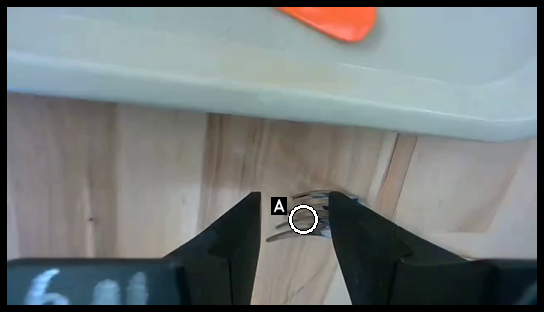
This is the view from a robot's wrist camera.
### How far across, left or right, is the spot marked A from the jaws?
Estimate: 0.4 cm right.

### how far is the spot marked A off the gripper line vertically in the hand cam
Roughly 1.8 cm down.

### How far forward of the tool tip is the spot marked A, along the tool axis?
Close to 1.7 cm.

